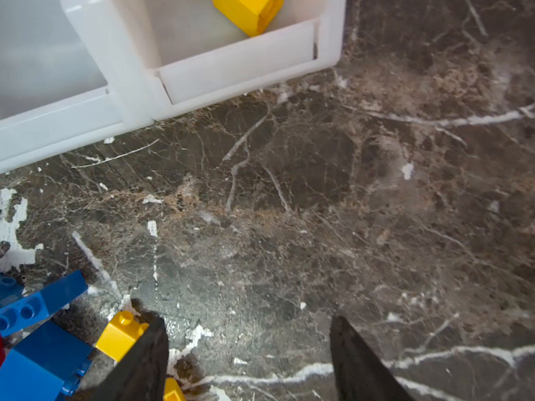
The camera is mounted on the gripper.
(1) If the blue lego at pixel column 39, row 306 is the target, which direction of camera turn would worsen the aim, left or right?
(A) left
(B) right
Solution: B
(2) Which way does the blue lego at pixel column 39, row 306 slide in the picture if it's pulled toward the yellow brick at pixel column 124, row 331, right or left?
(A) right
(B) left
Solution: A
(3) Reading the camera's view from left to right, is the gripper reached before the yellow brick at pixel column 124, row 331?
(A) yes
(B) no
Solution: B
